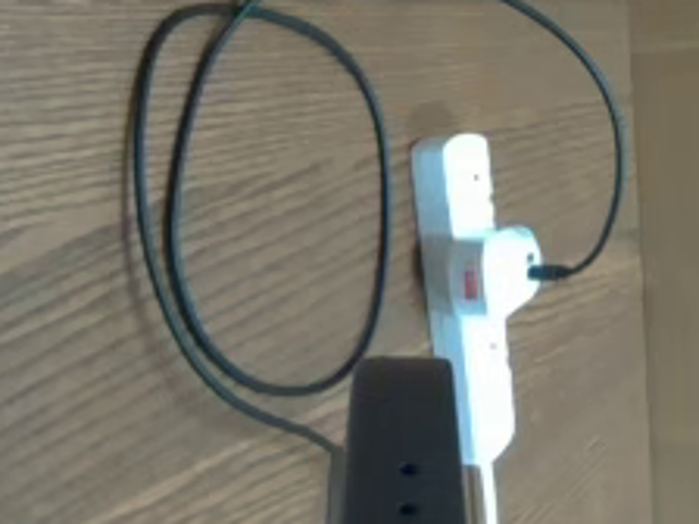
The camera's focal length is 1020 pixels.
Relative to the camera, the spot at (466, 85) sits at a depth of 67 cm.
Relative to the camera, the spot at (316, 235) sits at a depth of 53 cm.
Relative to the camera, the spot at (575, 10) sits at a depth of 82 cm.
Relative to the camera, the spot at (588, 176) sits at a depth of 84 cm.
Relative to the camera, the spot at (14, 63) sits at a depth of 38 cm.
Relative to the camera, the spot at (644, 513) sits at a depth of 99 cm.
